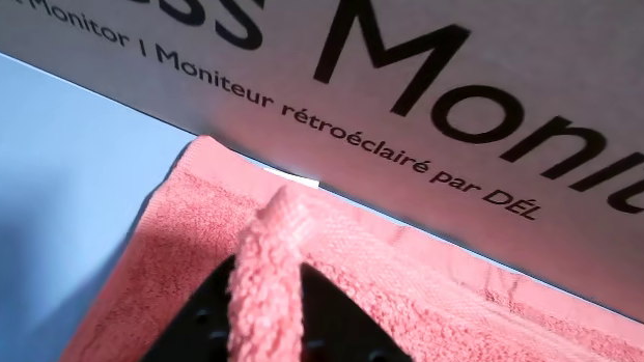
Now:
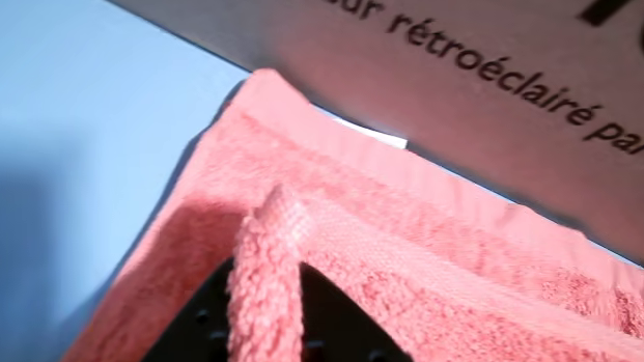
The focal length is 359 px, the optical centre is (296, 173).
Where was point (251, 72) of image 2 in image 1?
[195, 135]
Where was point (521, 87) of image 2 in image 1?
[376, 150]
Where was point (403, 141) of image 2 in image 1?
[316, 182]
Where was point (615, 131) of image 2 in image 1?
[446, 176]
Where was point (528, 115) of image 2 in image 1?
[389, 167]
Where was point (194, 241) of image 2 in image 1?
[149, 274]
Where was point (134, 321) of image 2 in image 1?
[104, 337]
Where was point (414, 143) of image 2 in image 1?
[324, 183]
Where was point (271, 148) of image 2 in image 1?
[209, 198]
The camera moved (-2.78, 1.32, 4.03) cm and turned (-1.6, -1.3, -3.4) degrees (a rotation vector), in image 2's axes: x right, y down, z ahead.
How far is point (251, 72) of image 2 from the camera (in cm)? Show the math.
Same point in image 1: (195, 135)
Lens distortion: small
With the camera's turn undone = (195, 135) rotated by (1.6, 1.3, 3.4) degrees = (206, 119)
Shift in y = 119 − 72 = 47 px
Pixels from centre = 119 − 173 = -54 px
Depth = (focal length × move down − pixels from centre × move ahead) / shift = (359 × 1.32 − (-54) × 4.03) / 47 = (473.88 − (-217.62)) / 47 = 691.5 / 47 = 14.7 cm
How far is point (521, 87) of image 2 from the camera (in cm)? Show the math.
Same point in image 1: (376, 150)
Lens distortion: small
With the camera's turn undone = (376, 150) rotated by (1.6, 1.3, 3.4) degrees = (386, 145)
Shift in x = 386 − 521 = -135 px
Pixels from centre = 386 − 296 = 90 px
Depth = (focal length × move right − pixels from centre × move ahead) / shift = (359 × (-2.78) − 90 × 4.03) / (-135) = (-998.02 − 362.7) / (-135) = -1360.72 / (-135) = 10.1 cm
